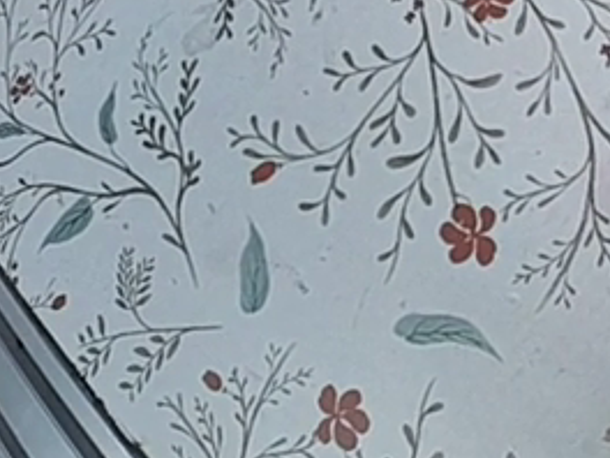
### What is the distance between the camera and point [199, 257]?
26.6 cm

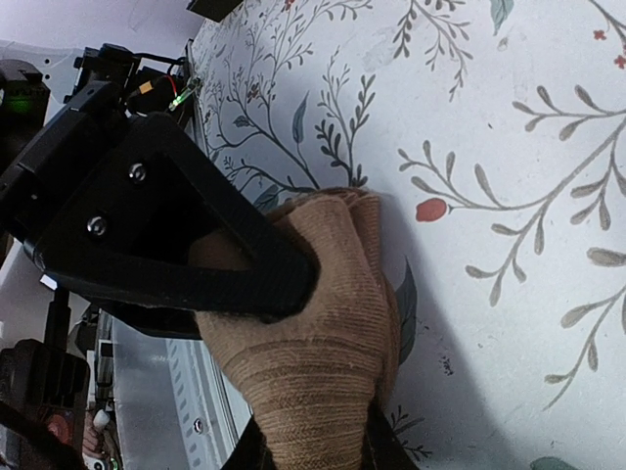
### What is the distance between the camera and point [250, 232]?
9.2 cm

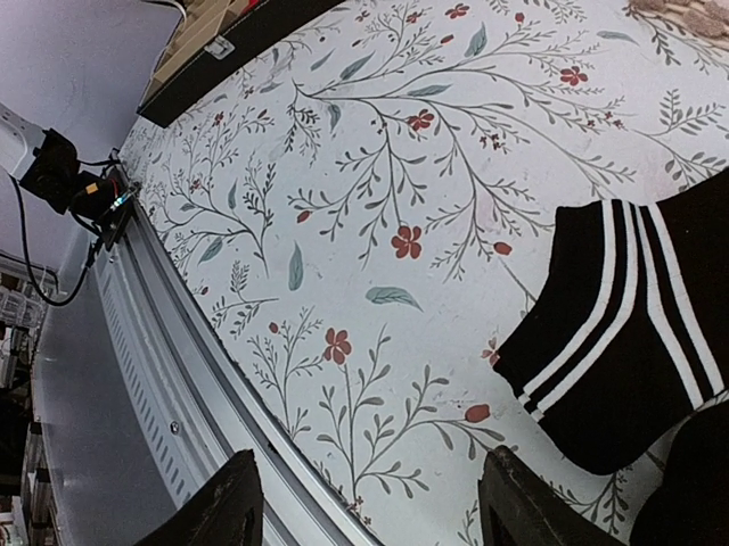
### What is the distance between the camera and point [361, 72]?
25.1 cm

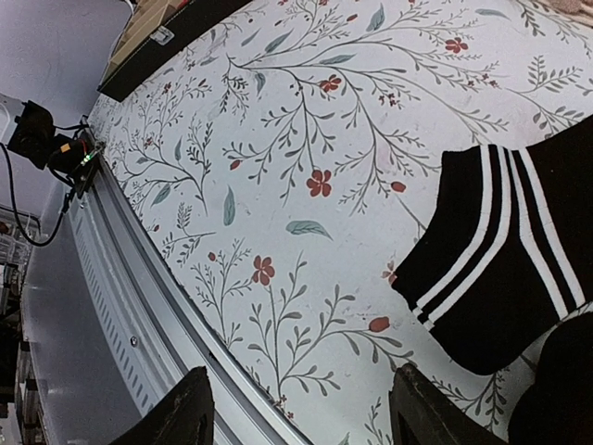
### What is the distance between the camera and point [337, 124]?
19.0 cm

